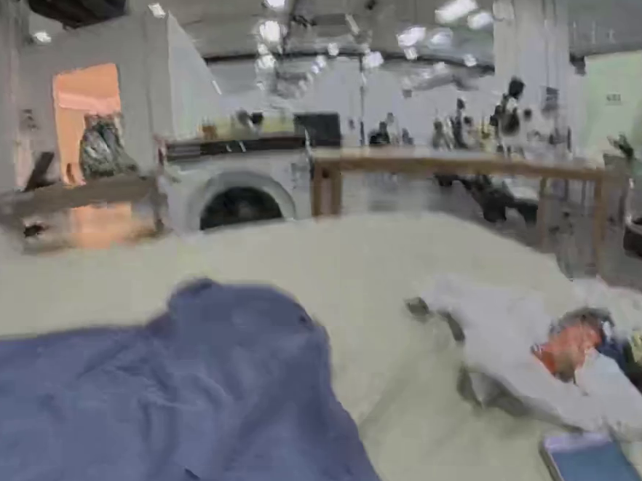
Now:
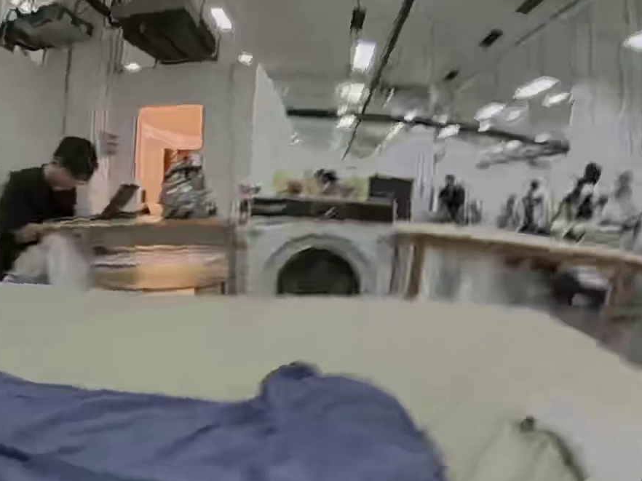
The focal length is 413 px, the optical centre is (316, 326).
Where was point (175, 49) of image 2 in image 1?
[83, 11]
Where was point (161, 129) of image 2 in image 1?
[78, 95]
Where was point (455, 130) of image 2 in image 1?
[379, 59]
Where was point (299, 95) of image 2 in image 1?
[215, 41]
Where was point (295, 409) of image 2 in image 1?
[196, 317]
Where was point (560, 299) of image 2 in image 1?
[492, 215]
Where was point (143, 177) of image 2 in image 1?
[63, 146]
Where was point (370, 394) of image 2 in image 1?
[264, 294]
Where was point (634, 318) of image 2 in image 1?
[569, 227]
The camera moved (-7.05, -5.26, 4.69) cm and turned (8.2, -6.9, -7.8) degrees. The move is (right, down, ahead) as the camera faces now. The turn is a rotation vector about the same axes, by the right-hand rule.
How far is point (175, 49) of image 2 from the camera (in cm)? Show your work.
In image 1: (83, 11)
Lens distortion: too large to triangulate
Depth ~ 509.7 cm
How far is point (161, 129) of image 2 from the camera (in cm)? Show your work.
In image 1: (78, 95)
Lens distortion: too large to triangulate
Depth ~ 605.8 cm
